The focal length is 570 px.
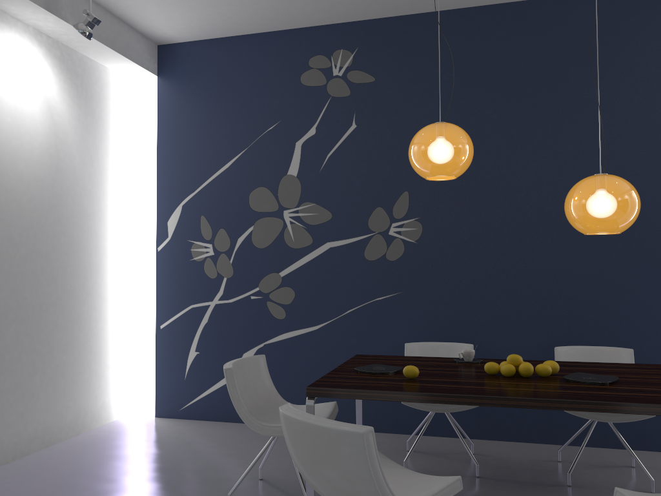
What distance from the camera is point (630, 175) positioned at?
433cm

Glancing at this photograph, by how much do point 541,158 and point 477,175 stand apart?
0.50 m

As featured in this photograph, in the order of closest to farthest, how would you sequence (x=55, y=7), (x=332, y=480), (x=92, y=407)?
(x=332, y=480)
(x=55, y=7)
(x=92, y=407)

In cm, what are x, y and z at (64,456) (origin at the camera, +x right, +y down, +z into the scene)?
(-194, 152, 418)

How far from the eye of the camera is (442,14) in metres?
4.75

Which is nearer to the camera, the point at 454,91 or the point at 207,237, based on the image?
the point at 454,91

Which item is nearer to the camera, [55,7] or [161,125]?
[55,7]

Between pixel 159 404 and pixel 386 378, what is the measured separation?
3069 mm

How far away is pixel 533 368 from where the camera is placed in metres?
2.96

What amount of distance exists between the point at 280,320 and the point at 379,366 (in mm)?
1886

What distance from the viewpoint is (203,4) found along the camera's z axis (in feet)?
15.2

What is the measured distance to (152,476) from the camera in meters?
3.76

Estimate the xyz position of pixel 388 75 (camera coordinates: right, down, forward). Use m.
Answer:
(0.49, -1.46, 4.85)

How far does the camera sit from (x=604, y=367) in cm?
327

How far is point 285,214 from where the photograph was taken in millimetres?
5042

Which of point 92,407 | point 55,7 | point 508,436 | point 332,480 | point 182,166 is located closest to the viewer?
point 332,480

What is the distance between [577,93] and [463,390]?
289cm

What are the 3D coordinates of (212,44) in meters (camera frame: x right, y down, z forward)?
(-1.09, -1.88, 5.30)

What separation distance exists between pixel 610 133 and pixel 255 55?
10.0 ft

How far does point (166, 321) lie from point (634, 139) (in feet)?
13.9

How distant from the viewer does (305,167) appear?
5.01 meters

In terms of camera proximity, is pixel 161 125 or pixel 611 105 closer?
pixel 611 105

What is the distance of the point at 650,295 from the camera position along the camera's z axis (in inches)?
168
